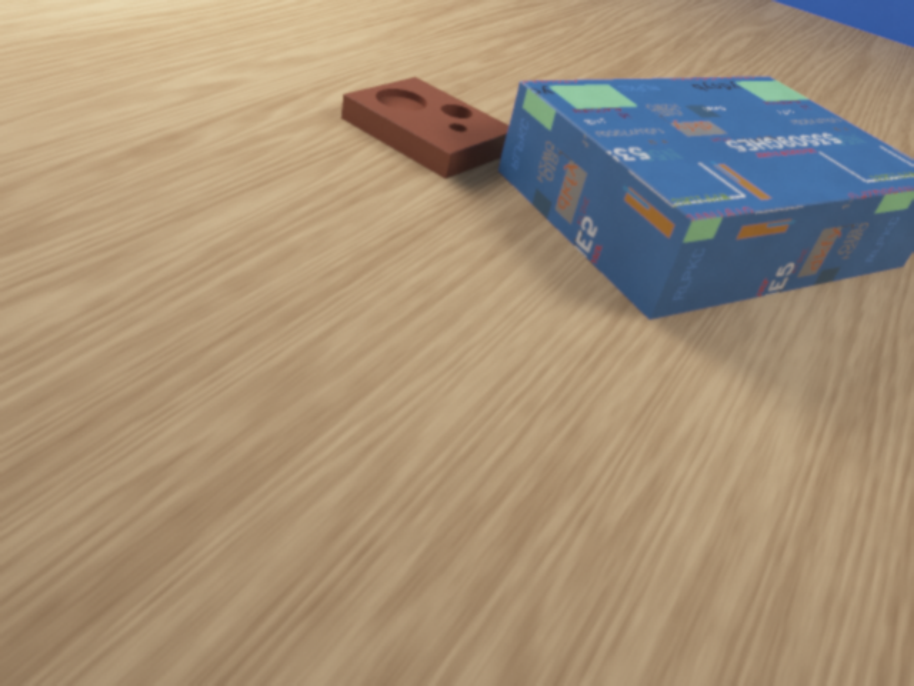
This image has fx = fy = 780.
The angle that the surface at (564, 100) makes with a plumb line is 90 deg.
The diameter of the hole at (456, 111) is 21 mm.
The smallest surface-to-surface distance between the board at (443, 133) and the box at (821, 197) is 11 mm.
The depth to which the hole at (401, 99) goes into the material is 5 mm.
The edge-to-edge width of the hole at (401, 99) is 33 mm.
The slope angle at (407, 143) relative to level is 90 deg.
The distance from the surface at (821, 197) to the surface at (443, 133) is 211 mm.
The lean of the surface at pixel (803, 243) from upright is 0 deg.
